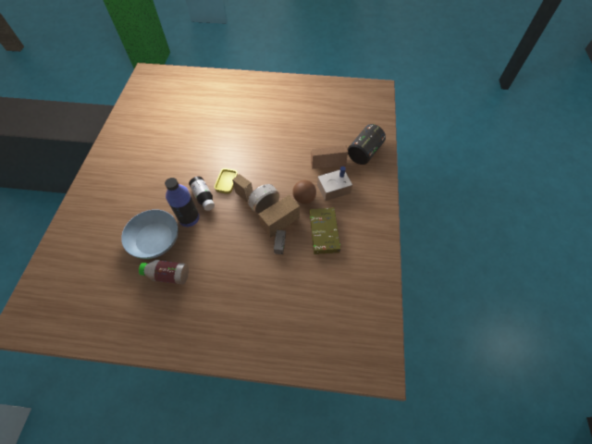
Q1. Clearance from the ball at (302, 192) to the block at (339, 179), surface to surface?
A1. 0.02 m

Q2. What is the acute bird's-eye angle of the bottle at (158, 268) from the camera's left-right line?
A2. 7 deg

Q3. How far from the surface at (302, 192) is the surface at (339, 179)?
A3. 0.12 m

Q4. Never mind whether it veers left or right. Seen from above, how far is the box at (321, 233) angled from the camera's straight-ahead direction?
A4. 3 deg

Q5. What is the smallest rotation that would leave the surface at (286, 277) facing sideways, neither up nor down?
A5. 90 deg

